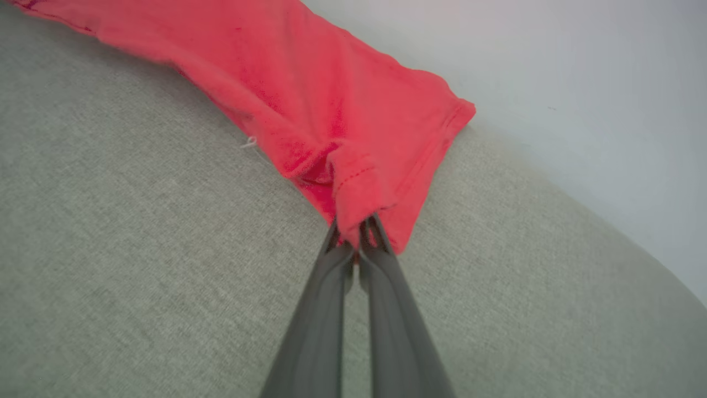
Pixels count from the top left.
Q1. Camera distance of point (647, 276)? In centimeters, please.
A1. about 23.2 cm

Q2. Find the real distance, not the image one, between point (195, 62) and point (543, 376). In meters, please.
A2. about 0.293 m

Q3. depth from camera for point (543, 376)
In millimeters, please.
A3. about 161 mm

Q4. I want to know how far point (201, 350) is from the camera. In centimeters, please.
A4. about 12.7 cm

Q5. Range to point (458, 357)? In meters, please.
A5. about 0.153 m

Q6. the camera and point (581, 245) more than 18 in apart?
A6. no

